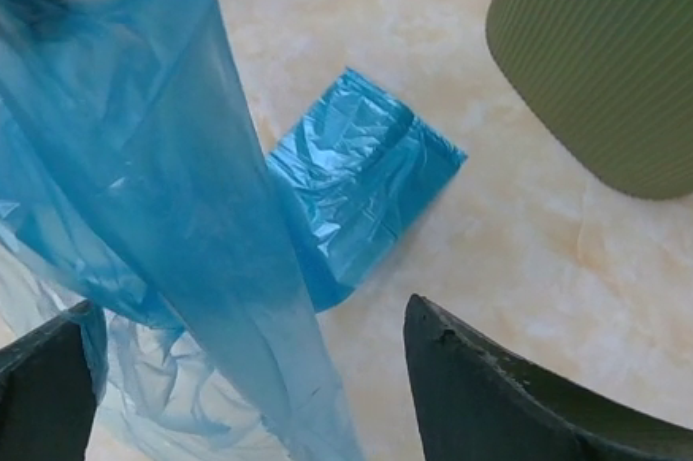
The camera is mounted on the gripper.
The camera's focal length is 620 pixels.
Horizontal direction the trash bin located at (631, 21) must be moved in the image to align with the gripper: left.
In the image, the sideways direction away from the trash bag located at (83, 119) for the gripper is right.
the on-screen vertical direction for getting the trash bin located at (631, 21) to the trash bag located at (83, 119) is down
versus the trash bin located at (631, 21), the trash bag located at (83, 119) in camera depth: closer
